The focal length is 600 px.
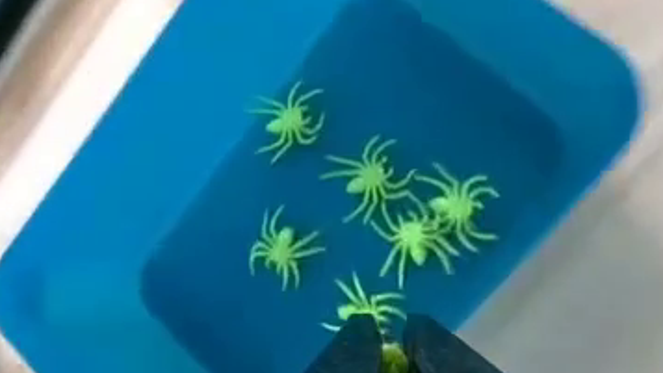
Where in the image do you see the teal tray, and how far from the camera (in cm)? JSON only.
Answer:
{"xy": [108, 303], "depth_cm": 24.3}

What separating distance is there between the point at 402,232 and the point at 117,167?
0.105 metres

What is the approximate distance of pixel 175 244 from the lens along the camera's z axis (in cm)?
25.7

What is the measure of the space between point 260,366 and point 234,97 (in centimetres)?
10.8

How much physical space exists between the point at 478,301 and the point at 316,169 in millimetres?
80

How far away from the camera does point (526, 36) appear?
0.182 meters

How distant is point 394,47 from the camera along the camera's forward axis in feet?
0.775

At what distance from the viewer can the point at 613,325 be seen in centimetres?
20.4

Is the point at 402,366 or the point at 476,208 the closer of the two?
the point at 402,366

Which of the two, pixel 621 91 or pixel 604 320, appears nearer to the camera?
pixel 621 91

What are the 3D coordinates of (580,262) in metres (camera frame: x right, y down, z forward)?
(0.088, 0.027, 0.209)

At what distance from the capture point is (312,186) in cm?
24.0

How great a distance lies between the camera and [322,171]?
0.785ft

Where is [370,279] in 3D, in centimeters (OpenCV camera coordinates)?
(1.5, 3.6, 23.0)

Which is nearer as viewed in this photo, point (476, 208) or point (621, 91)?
point (621, 91)

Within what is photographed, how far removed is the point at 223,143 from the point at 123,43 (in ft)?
0.243

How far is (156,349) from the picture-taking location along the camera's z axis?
242mm

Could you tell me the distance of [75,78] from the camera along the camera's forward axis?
28.4 centimetres
